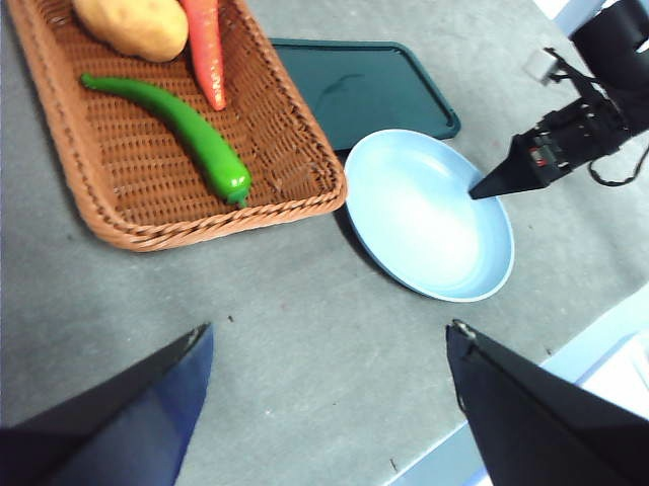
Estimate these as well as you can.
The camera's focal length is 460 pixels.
Q1. Need the left-right offset of the pepper wrt the fingertips. Use m. Number only. Count right as positive.
A1. -0.117

Q2. how far sideways is the plate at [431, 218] from the tool tip
Use m. Number only. Use signs: + is right.
A2. 0.105

Q3. Camera view: the wicker basket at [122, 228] left or right of the gripper?
A3. left

